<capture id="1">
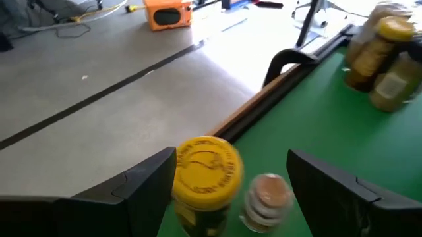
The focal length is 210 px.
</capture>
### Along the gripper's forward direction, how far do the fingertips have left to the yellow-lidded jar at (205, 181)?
1.4cm

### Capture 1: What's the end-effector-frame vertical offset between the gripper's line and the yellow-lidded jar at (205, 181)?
Down 2.5cm

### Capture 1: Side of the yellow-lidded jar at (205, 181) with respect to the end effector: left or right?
Left

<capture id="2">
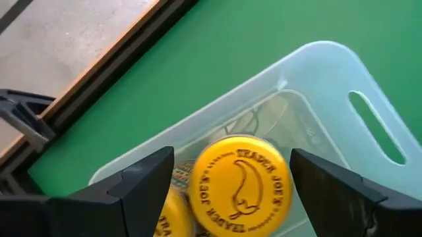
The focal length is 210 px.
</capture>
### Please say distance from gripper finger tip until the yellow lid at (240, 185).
1.8cm

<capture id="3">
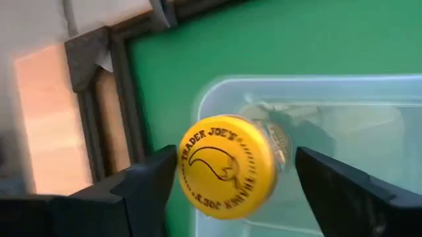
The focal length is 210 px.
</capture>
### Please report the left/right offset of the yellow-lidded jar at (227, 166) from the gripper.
Left 0.4cm

